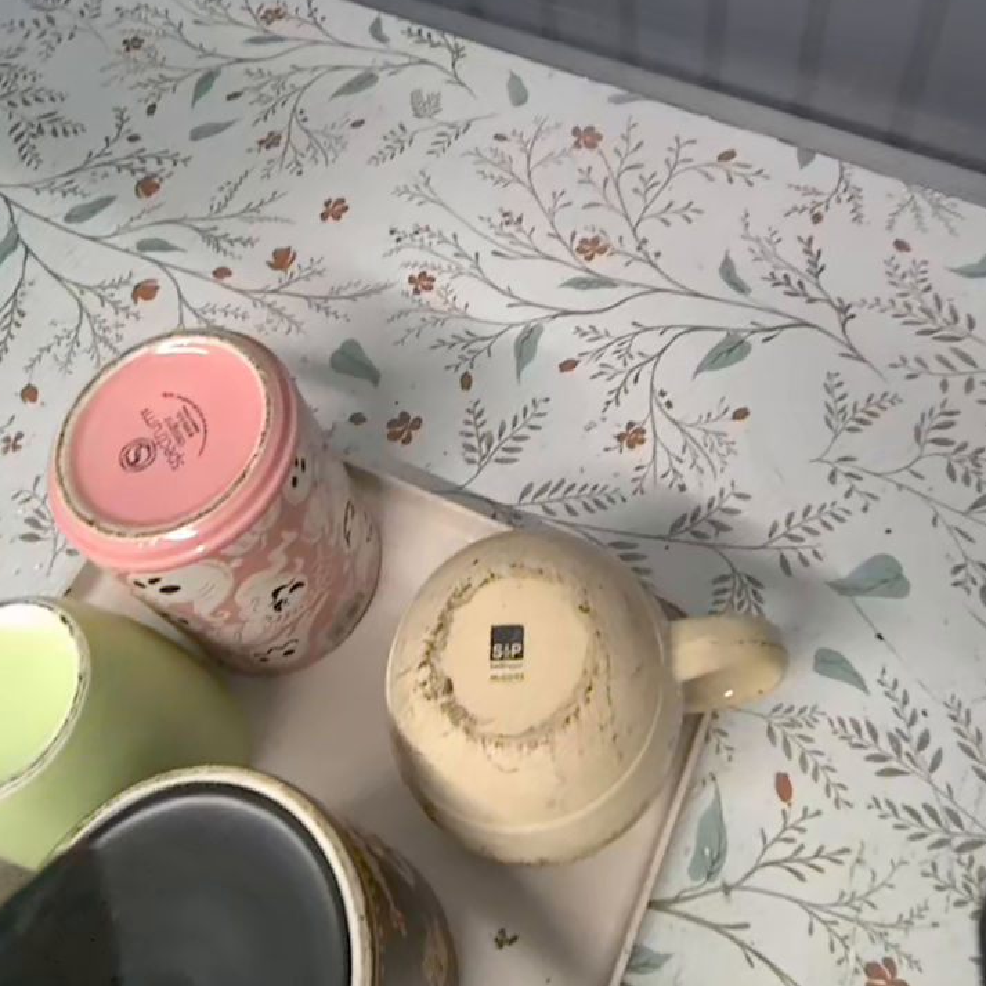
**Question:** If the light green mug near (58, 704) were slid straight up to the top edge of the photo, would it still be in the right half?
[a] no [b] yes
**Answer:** a

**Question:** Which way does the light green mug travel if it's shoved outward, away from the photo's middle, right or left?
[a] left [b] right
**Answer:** a

